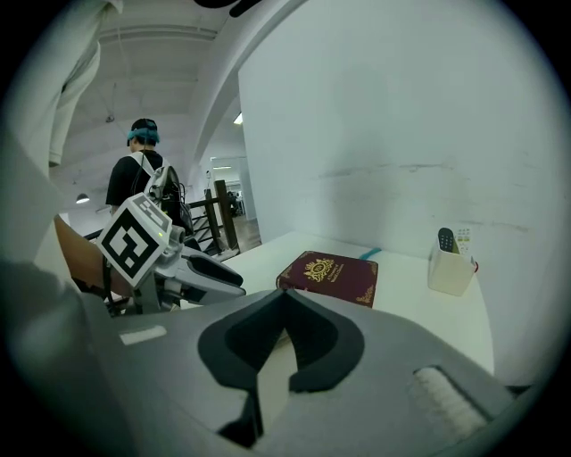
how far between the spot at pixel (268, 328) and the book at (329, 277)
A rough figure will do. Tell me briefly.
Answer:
Close to 24 cm.
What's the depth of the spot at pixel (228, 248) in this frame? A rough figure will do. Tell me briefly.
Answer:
Looks like 210 cm.
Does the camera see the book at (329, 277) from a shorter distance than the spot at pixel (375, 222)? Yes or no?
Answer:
Yes.
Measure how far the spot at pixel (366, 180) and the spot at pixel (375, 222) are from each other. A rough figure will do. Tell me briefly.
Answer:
Just about 15 cm.
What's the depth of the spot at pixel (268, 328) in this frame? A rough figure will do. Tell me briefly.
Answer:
Looks like 8 cm.
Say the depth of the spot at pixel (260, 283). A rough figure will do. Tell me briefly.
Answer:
37 cm.
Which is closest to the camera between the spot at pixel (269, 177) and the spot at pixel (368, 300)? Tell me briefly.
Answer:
Closer: the spot at pixel (368, 300)
